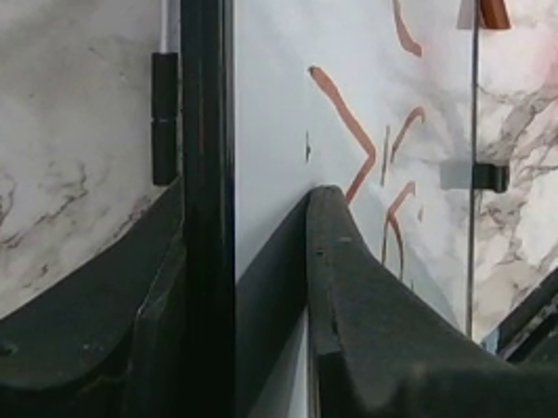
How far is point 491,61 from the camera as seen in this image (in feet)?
1.339

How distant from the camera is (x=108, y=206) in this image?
0.325 metres

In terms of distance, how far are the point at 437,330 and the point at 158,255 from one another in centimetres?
3.9

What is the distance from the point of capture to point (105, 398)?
76 millimetres

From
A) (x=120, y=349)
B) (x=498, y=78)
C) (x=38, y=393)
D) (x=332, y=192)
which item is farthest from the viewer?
(x=498, y=78)

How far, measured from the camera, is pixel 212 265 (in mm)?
109

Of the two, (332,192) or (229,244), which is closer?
(229,244)

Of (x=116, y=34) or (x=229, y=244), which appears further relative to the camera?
(x=116, y=34)

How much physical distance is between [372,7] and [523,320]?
31.0 centimetres

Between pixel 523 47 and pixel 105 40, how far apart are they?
0.220 metres

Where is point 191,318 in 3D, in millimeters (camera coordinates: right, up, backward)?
(-11, -14, -110)

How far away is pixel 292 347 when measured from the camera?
0.459ft

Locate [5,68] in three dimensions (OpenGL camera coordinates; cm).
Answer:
(-10.1, 5.2, -29.8)

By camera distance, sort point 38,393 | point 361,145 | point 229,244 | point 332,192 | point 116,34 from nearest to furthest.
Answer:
point 38,393, point 229,244, point 332,192, point 361,145, point 116,34

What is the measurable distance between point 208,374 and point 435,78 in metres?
0.188

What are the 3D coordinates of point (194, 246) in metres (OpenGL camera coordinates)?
(-0.011, -0.005, -0.109)

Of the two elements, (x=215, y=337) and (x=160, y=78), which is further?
(x=160, y=78)

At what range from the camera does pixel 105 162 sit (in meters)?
0.321

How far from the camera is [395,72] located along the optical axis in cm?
21.3

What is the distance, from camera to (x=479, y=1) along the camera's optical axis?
15.53 inches

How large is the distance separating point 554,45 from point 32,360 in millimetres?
403

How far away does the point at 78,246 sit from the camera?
1.059 feet

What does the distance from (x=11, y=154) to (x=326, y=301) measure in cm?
23.6
